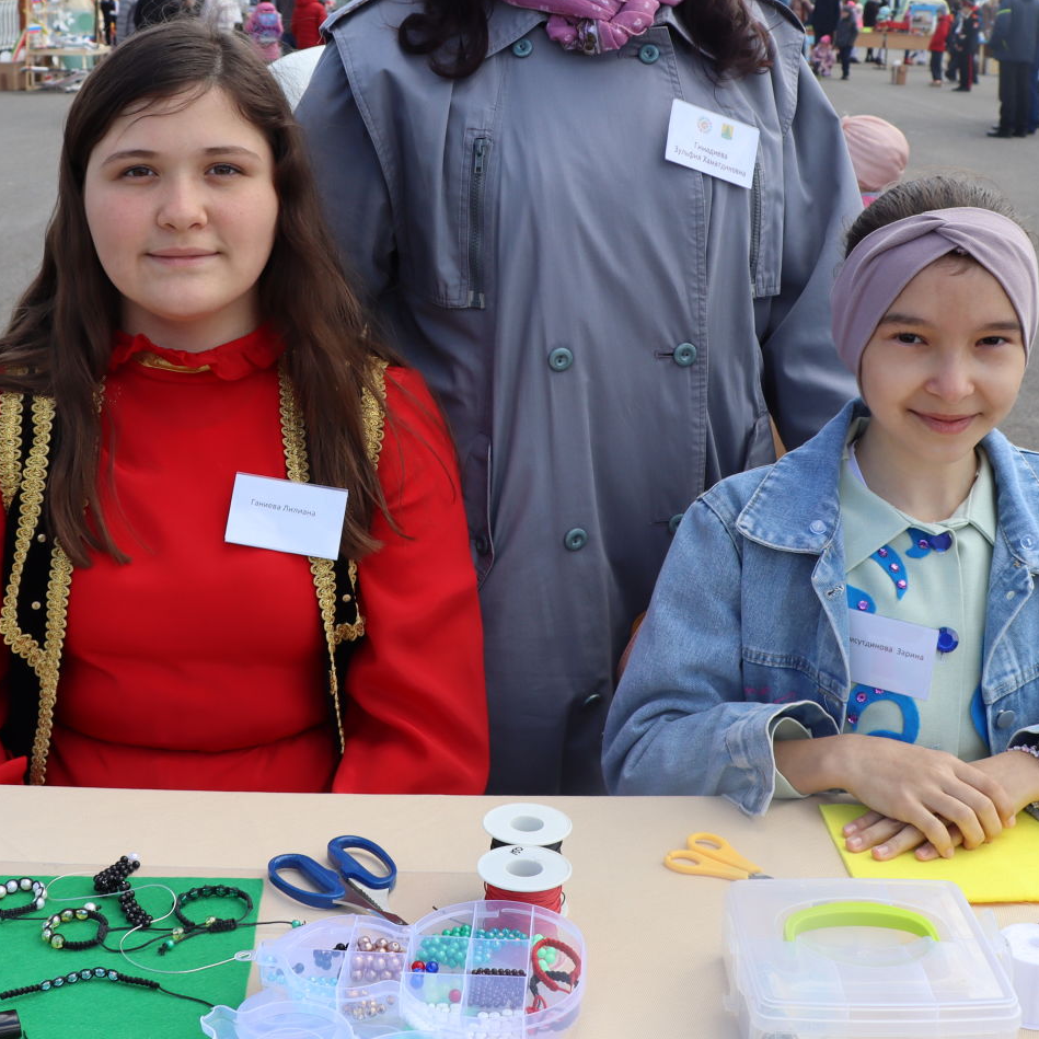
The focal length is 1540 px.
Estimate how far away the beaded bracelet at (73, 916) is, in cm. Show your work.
Opposite edges: (41, 936), (108, 922)
Physical span parallel to the image plane ≈ 6.7 cm
Apparent span = √((108 - 41)² + (936 - 922)²) = 68 px
Depth = focal length · physical span / apparent span = 1540 · 6.7 / 68 = 151.7 cm
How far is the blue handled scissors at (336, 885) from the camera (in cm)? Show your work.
Opposite edges: (270, 860), (395, 884)
Physical span parallel to the image plane ≈ 13.1 cm
Apparent span = √((395 - 270)² + (884 - 860)²) = 127 px
Depth = focal length · physical span / apparent span = 1540 · 13.1 / 127 = 158.9 cm
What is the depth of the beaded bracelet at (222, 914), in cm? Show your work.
Opposite edges: (173, 908), (253, 908)
Physical span parallel to the image plane ≈ 8.2 cm
Apparent span = 253 - 173 = 80 px
Depth = focal length · physical span / apparent span = 1540 · 8.2 / 80 = 157.8 cm
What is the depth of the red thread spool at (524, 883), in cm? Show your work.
Opposite edges: (478, 862), (568, 879)
Physical span parallel to the image plane ≈ 8.9 cm
Apparent span = √((568 - 478)² + (879 - 862)²) = 92 px
Depth = focal length · physical span / apparent span = 1540 · 8.9 / 92 = 149.0 cm
